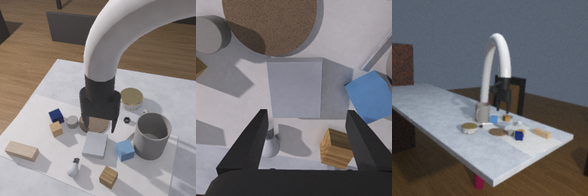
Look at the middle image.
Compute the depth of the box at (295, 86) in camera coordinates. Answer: 209 millimetres
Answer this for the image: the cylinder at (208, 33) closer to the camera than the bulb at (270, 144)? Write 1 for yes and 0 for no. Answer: 1
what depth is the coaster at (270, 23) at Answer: 195 millimetres
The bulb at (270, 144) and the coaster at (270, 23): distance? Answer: 153 millimetres
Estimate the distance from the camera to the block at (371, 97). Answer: 188 millimetres
